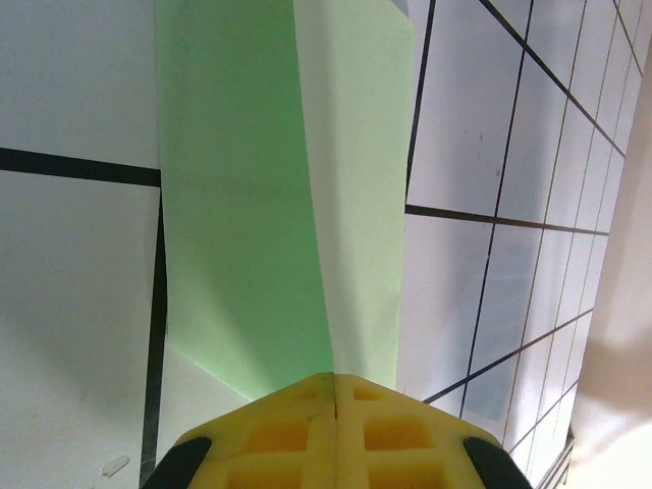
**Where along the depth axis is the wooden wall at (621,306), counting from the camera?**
56.5cm

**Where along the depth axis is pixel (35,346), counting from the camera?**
8.0cm

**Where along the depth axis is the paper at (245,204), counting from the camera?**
10.6cm

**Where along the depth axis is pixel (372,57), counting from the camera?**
13.7cm

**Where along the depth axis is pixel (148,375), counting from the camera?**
9.9cm

